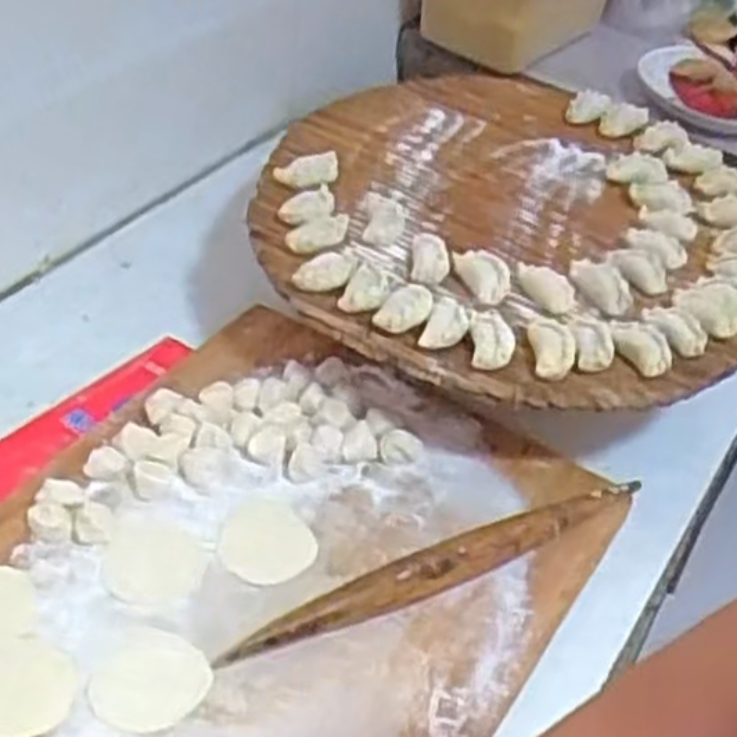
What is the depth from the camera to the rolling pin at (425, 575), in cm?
74.7
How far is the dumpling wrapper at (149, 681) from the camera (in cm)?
66.3
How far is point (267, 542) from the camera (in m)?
0.752
